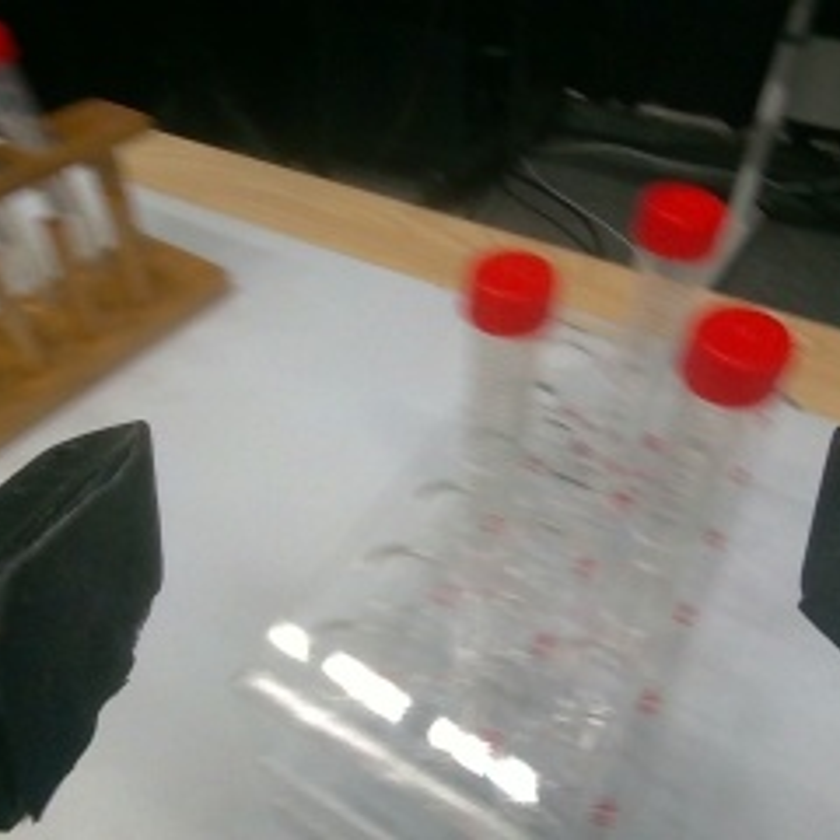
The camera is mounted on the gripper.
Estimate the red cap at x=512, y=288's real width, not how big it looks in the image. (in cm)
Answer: 1.7 cm or so.
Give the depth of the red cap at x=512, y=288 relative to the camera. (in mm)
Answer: The camera is 161 mm from the red cap at x=512, y=288.
